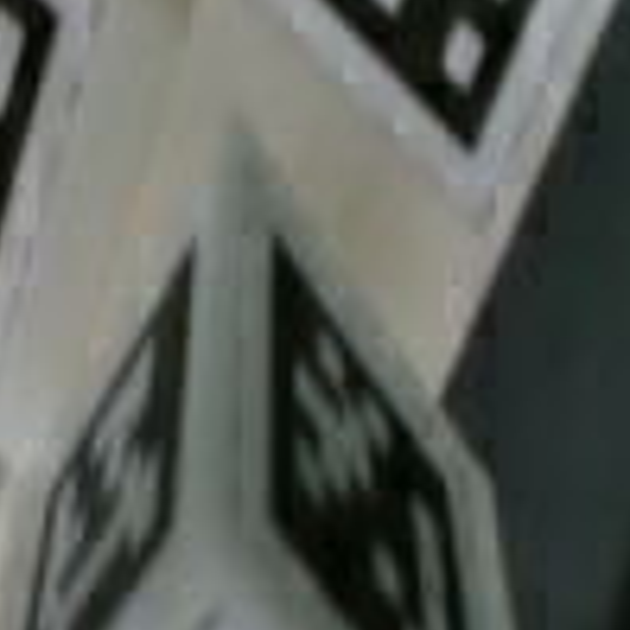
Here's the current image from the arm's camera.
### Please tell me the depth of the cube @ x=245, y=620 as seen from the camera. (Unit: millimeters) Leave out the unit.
55

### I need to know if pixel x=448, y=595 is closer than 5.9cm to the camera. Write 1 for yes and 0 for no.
0

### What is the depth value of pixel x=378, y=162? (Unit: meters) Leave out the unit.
0.092

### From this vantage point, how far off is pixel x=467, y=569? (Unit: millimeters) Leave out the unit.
78

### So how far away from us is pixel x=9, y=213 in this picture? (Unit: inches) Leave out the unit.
3.6

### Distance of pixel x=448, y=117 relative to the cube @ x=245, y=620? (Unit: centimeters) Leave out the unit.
4.3

